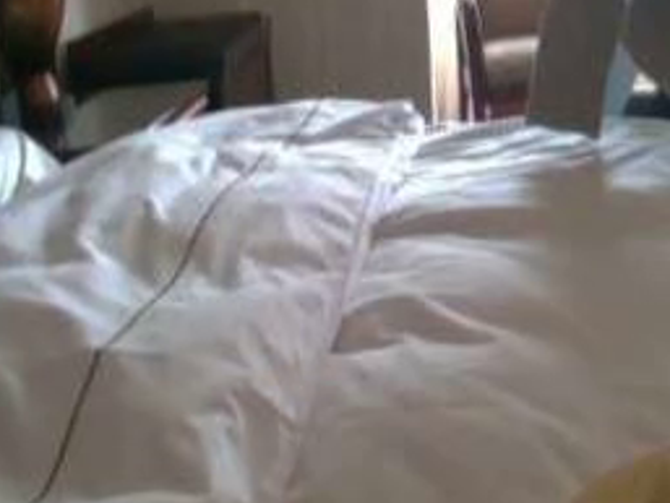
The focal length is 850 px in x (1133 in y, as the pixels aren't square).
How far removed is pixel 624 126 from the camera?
149.4 centimetres

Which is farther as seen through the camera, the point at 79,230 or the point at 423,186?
the point at 423,186

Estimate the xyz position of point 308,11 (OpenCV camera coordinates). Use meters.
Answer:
(-0.092, -0.705, 3.327)

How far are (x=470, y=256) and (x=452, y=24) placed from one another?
8.810ft

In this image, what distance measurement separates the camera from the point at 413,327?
0.849m

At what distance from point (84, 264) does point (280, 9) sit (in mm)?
2534

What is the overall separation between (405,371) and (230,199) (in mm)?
375

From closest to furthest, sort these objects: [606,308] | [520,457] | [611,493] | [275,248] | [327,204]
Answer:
[611,493]
[520,457]
[606,308]
[275,248]
[327,204]

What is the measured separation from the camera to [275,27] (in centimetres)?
334.4

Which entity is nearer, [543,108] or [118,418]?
[118,418]

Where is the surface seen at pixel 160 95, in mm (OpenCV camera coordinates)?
(-441, -303, 2213)

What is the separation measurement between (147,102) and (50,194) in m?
1.037

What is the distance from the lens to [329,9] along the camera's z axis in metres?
3.323

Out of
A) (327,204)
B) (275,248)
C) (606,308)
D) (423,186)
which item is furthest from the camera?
(423,186)

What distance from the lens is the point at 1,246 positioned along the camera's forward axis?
98.0cm

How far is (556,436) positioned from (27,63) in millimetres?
1693

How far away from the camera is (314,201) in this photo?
1.072m

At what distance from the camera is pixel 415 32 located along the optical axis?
3.323 meters

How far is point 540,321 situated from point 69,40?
225.0cm

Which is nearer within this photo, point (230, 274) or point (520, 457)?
point (520, 457)

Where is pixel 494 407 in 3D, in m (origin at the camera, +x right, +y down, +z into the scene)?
(0.135, 0.097, 0.699)

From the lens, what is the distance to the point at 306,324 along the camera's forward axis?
0.836 metres

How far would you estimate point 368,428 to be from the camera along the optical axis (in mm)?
702
